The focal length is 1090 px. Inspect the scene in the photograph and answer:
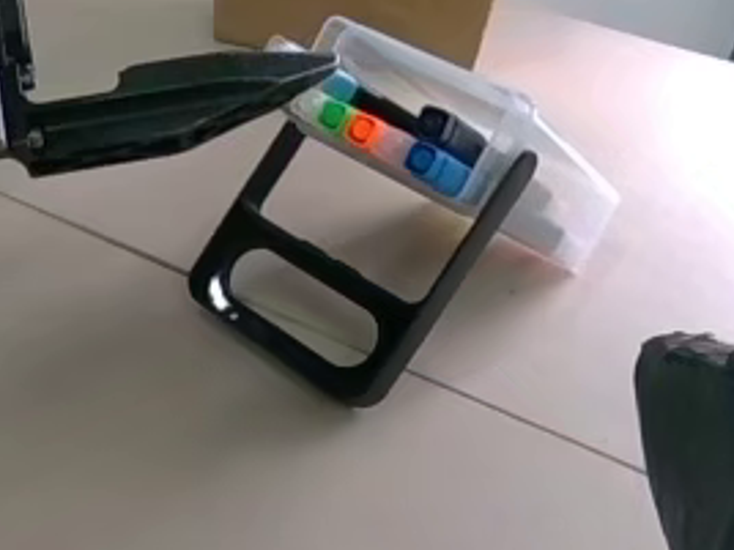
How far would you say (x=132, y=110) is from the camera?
0.235 metres

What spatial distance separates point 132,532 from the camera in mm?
258

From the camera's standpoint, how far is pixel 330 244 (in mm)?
386

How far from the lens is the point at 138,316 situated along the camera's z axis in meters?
0.335

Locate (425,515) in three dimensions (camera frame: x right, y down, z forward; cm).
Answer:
(1.4, 6.2, 28.4)

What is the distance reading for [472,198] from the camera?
31.2 centimetres

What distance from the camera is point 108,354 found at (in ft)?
1.039

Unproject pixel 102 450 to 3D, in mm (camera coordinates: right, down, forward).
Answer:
(-70, 47, 281)

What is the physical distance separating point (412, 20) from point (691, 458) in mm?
432

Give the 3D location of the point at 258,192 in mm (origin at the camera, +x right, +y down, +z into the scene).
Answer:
(-34, -26, 336)

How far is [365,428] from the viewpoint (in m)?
0.311

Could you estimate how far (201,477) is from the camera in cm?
28.0

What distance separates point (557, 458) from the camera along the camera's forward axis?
1.028 ft

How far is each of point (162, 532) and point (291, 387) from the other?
0.235ft
